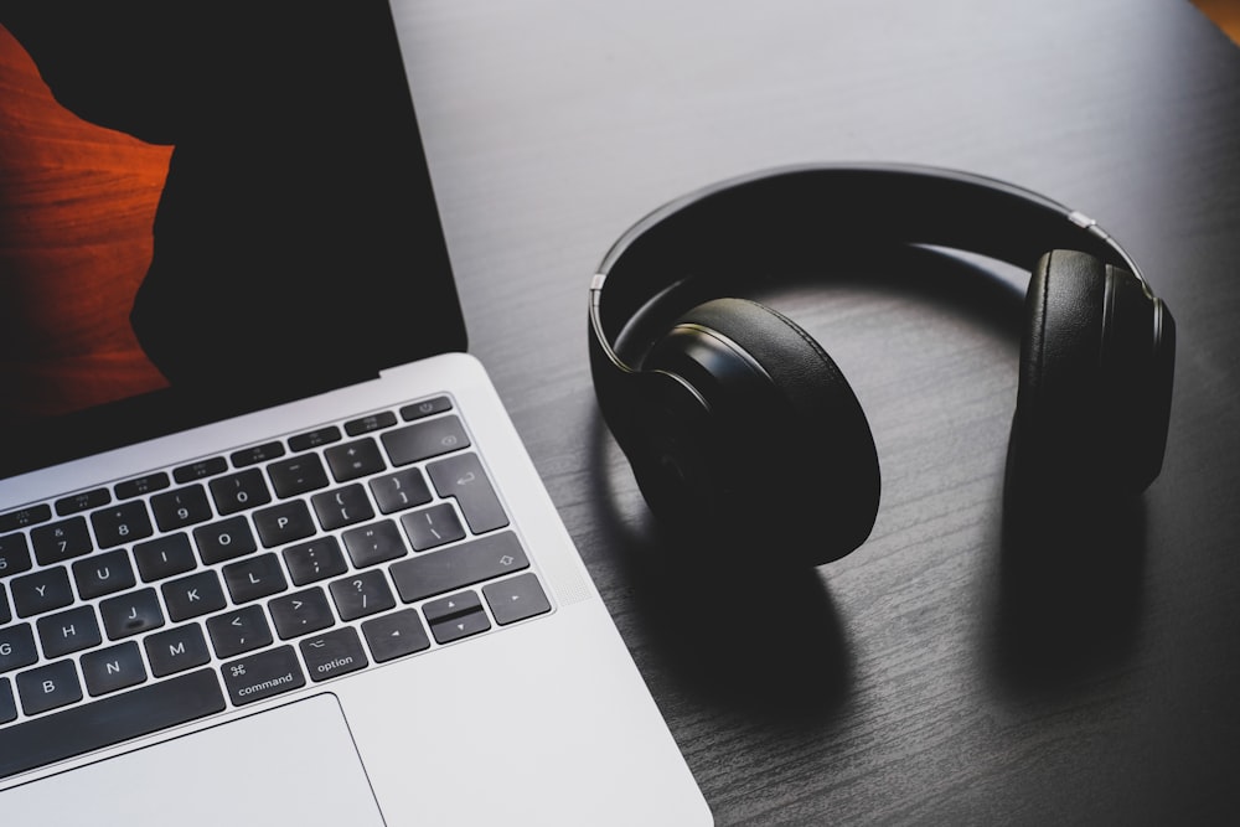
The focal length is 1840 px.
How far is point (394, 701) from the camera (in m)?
0.52
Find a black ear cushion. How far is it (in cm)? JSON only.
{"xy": [807, 418], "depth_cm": 50.5}
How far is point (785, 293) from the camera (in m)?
0.66
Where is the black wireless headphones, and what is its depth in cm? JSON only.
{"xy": [797, 408], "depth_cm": 50.6}
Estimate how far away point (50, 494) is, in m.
0.58
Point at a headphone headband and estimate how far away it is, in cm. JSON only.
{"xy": [833, 223], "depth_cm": 66.0}
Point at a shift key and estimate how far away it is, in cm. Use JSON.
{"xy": [458, 566], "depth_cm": 55.1}
